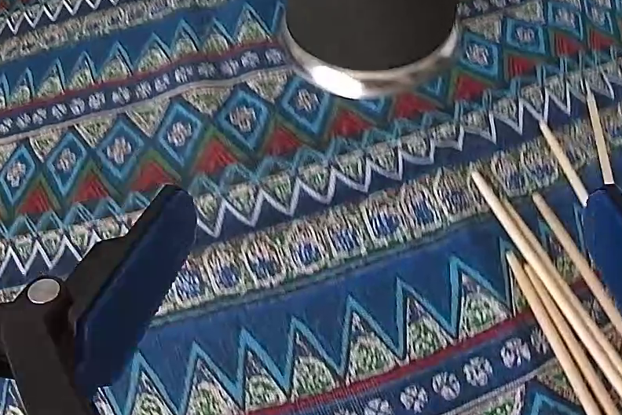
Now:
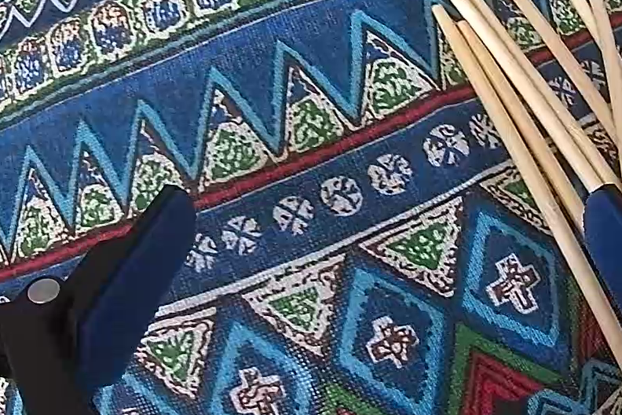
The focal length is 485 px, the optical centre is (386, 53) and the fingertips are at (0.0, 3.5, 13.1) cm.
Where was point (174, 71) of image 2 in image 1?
[319, 297]
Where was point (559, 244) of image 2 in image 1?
[585, 409]
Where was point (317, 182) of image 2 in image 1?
[430, 377]
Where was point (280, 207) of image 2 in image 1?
[405, 394]
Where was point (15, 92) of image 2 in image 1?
[177, 299]
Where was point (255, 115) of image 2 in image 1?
[384, 332]
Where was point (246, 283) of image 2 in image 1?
out of view
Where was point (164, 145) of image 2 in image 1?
[316, 351]
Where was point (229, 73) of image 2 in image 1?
[363, 301]
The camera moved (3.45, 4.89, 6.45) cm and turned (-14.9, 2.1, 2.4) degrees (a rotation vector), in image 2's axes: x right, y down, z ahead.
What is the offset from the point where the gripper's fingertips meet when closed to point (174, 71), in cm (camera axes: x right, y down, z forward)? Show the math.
Match in image 1: (319, 297)
Lens distortion: significant, but it mostly cancels in the depth
With the camera's turn undone = (319, 297) rotated by (14.9, -2.1, -2.4) degrees = (314, 158)
Disparity in x = 314 - 174 = 140 px
Pixels from centre = 314 - 386 = -72 px
Depth = (focal length · move right - pixels from centre · move ahead) / disparity = (485 · 3.45 - (-72) · 6.45) / 140 = (1673.25 - (-464.4)) / 140 = 2137.65 / 140 = 15.3 cm
Right of the camera ≈ -7.1 cm
Down from the camera ≈ 0.6 cm
From the fingertips = (right, down, depth) - fingertips = (-7.1, 0.6, 15.3) - (0.0, 3.5, 13.1) = (-7.1, -2.9, 2.2) cm
Is that point where the fingertips would close? no
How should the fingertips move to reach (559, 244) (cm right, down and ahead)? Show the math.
Match in image 1: (585, 409)
Lens distortion: too large to triangulate
Depth by eye ≈ 11.9 cm
Right of the camera ≈ 4.7 cm
Down from the camera ≈ 5.2 cm
From the fingertips = (right, down, depth) - fingertips = (4.7, 5.2, 11.9) - (0.0, 3.5, 13.1) = (4.7, 1.7, -1.2) cm
Is that point where the fingertips would close? maybe
